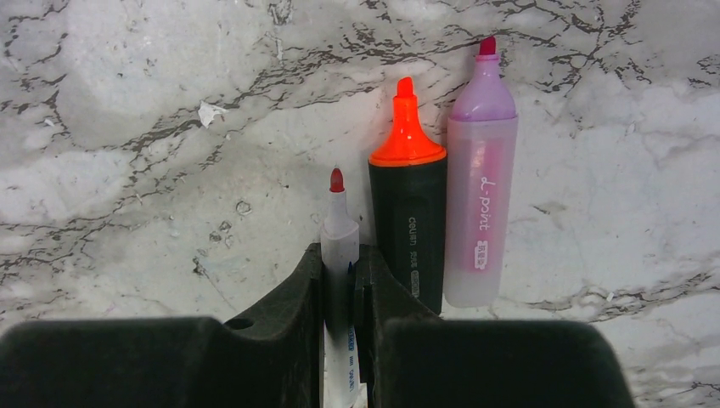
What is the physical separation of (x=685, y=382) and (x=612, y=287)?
87mm

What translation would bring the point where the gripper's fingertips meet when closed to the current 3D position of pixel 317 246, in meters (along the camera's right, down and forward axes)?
(-0.011, -0.003, -0.007)

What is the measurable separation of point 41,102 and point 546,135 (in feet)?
0.593

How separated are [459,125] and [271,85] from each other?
0.066 meters

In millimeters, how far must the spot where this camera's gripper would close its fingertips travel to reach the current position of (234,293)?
55

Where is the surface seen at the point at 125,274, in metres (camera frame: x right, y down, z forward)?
(-0.102, 0.029, 0.156)

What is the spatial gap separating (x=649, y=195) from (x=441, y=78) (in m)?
0.100

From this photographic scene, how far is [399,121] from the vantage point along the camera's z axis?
123 millimetres

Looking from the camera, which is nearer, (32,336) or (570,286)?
(32,336)

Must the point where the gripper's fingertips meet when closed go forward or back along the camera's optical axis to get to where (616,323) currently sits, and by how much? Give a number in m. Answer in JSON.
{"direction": "forward", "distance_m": 0.028}

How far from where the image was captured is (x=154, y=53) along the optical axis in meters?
0.121

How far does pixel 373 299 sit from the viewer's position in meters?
0.089

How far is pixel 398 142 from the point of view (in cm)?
12.4

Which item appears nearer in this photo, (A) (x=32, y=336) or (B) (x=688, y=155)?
(A) (x=32, y=336)

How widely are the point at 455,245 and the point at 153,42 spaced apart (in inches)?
5.03

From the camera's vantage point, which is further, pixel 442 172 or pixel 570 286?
pixel 570 286

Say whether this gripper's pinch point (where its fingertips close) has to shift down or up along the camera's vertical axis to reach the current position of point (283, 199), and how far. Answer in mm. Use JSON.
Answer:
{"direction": "up", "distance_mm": 21}

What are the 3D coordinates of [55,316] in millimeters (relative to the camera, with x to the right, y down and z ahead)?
(-139, 50, 165)

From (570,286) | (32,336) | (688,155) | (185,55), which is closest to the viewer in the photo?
(32,336)

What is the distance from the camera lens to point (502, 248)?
5.86 inches

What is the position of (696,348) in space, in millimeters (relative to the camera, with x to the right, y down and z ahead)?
(171, 72, 186)

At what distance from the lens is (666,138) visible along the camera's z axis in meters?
0.139

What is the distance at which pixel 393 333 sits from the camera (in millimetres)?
34

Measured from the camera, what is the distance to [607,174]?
5.69 inches

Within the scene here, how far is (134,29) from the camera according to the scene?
118 mm

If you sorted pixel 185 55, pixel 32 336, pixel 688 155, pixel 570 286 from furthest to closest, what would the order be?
pixel 570 286, pixel 688 155, pixel 185 55, pixel 32 336

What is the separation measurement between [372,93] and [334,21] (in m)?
0.026
